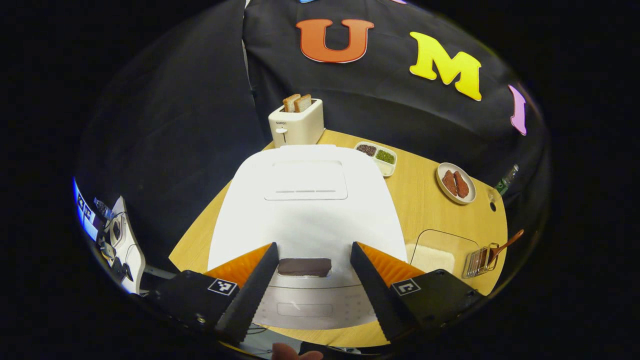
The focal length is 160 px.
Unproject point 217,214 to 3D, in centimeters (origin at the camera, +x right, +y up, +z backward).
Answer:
(-25.9, -9.3, -34.0)

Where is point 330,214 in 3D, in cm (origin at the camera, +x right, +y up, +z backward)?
(1.2, -3.9, -16.3)

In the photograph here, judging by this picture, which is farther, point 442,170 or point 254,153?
point 254,153

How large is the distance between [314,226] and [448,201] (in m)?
0.456

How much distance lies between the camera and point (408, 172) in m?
0.458

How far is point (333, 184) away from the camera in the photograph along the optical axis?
19.0 cm

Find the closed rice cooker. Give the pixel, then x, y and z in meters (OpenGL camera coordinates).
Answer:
(307, 199), at (-0.013, -0.022, -0.175)

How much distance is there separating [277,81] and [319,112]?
0.329 meters

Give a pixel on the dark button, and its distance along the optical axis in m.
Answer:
(304, 266), 0.125 m

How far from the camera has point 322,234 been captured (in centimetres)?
14.9

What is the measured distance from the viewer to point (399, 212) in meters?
0.355

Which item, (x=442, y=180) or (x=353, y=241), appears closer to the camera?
(x=353, y=241)

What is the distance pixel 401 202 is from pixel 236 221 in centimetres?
38.0

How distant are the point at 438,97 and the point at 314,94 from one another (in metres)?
0.512

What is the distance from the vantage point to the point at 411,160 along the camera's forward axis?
19.78 inches

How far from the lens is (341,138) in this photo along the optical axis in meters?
0.579

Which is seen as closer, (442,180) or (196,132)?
(442,180)

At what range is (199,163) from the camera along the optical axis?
572 mm

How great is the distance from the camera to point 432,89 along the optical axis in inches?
15.19
